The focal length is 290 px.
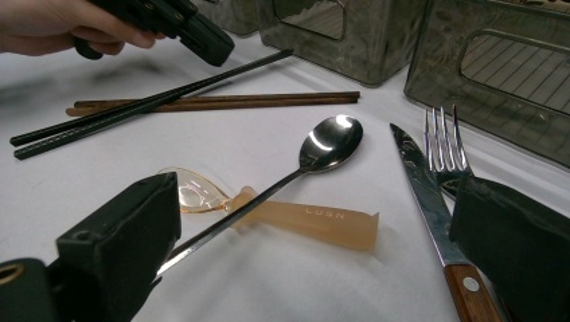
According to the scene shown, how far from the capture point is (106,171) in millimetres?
205

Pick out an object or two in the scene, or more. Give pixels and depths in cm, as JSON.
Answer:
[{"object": "knife", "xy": [430, 195], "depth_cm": 16.0}, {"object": "amber spoon", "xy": [296, 218], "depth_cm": 15.2}, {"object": "black chopsticks", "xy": [133, 108], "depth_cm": 24.3}, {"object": "steel spoon handle", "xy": [269, 195], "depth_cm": 16.2}]

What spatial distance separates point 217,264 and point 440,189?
12.7cm

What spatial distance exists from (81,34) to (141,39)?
57mm

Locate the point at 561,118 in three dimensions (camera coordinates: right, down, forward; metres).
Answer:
(0.147, -0.023, 0.155)

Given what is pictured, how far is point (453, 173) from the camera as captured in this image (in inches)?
6.67

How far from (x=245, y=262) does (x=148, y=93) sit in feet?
0.655

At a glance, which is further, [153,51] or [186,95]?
[153,51]

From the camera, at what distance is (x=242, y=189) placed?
0.178 m

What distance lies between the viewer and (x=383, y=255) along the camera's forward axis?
5.64 inches

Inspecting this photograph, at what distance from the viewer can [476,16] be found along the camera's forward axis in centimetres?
15.9

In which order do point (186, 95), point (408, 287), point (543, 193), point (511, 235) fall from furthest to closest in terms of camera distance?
1. point (186, 95)
2. point (543, 193)
3. point (408, 287)
4. point (511, 235)

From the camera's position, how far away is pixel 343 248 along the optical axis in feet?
0.485

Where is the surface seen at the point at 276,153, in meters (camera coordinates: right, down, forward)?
(-0.006, -0.005, 0.199)

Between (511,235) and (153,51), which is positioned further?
(153,51)

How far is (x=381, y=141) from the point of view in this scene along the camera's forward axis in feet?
0.645

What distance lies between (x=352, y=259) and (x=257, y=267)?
0.047 meters

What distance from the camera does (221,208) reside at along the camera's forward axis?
16.9 centimetres
